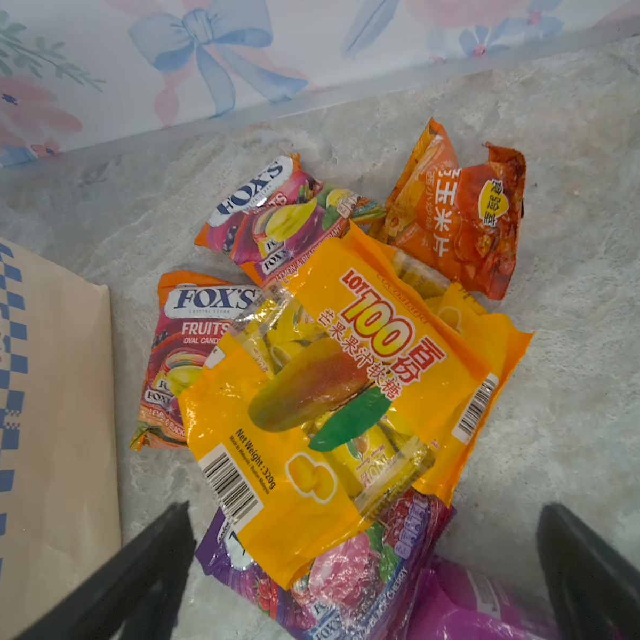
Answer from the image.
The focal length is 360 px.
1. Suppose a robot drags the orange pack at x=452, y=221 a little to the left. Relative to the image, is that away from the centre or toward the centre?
Toward the centre
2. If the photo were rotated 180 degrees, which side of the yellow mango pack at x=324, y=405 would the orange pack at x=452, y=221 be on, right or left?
Left
